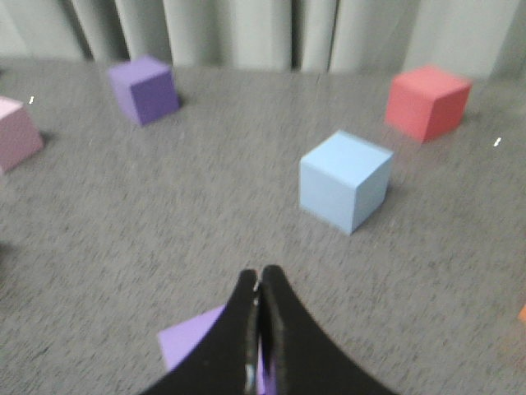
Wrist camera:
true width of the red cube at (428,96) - 8.8 cm.
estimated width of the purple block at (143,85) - 7.9 cm.
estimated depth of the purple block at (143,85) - 49.8 cm.
